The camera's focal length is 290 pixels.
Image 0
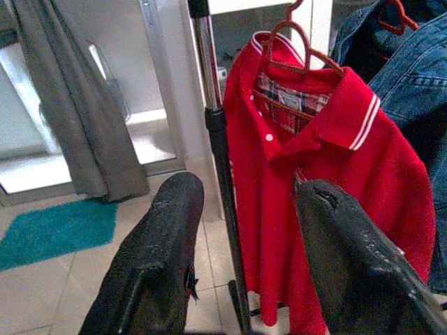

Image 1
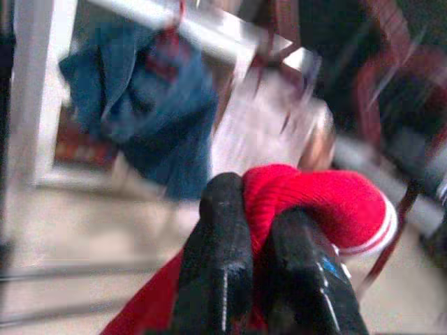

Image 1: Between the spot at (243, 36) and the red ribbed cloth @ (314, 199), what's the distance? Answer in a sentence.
The straight-line distance between the spot at (243, 36) and the red ribbed cloth @ (314, 199) is 106.6 cm.
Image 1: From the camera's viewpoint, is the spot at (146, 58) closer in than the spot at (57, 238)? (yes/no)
yes
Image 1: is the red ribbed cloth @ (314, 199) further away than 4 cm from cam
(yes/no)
yes
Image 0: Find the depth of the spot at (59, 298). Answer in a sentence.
In camera coordinates, the spot at (59, 298) has a depth of 92.5 cm.
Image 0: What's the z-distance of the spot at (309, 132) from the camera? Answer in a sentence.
Measured from the camera, the spot at (309, 132) is 34.8 cm away.
